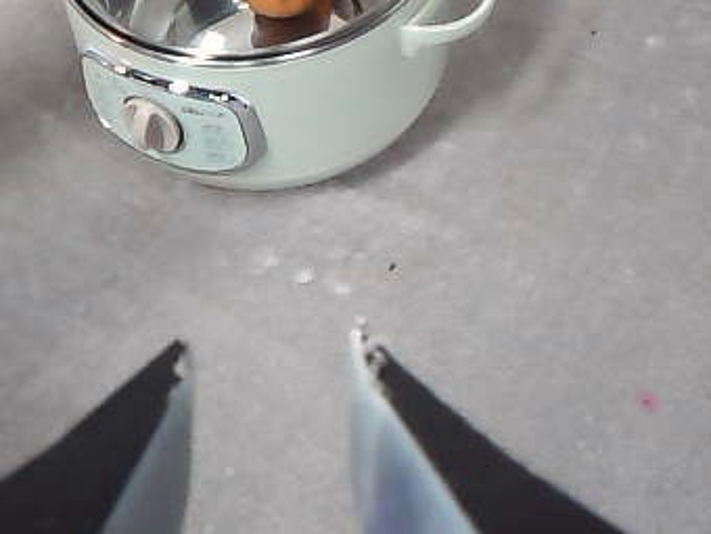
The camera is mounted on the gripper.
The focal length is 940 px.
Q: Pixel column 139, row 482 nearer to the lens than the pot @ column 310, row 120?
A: yes
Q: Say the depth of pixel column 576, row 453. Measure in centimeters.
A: 51.7 centimeters
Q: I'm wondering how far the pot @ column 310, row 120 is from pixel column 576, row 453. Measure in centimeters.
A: 22.8 centimeters
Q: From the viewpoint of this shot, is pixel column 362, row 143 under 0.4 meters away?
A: no
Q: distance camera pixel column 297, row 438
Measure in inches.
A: 20.7 inches
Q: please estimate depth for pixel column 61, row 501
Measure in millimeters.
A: 85 millimeters
